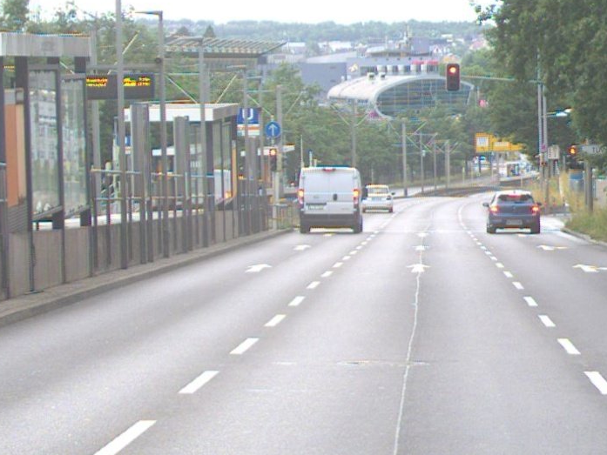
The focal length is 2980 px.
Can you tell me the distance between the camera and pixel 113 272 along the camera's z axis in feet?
158

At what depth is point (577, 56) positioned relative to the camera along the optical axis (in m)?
79.0

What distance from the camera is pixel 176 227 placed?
58.6 m

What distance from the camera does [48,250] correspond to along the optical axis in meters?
40.5

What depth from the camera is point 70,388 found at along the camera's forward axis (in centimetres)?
2393
